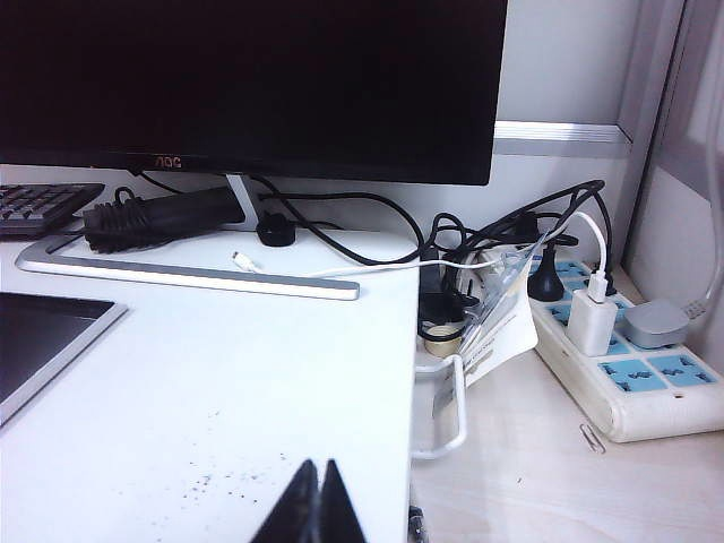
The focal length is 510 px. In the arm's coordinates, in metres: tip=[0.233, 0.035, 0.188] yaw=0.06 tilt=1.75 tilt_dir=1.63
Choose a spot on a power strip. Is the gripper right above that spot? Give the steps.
Power strip: at (618, 369)
Where the gripper would land: below the picture
Offset right in the picture ≈ 0.184 m
Offset up in the picture ≈ 0.243 m
Picture right, in the arm's axes = (cos(yaw), sin(yaw)) = (cos(0.06), sin(0.06)) = (0.998, 0.060)
Picture up, in the arm's axes = (-sin(yaw), cos(yaw)) = (-0.060, 0.998)
Move = offset right × picture right + offset up × picture up = 0.184 × (0.998, 0.060) + 0.243 × (-0.060, 0.998) = (0.169, 0.254) m
New position = tip + move = (0.233, 0.035) + (0.169, 0.254) = (0.402, 0.289) m
Distance to move = √(0.169² + 0.254²) = 0.305 m
Lined up (within 0.02 m)? 0.305 ≥ 0.02, so no
